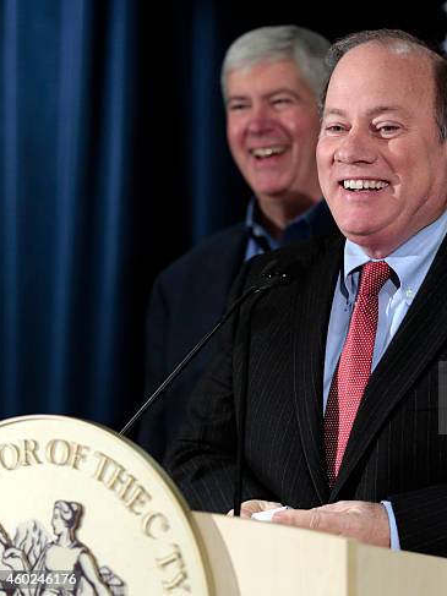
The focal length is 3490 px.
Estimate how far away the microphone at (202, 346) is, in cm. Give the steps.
Opposite edges: (118, 432), (284, 271)
Real size across the line of sight ≈ 22.2 cm
Size in the image = sqrt((284 - 118)^2 + (432 - 271)^2) = 231 px
Depth = focal length * real size / size in the image = 3490 * 22.2 / 231 = 335.4 cm
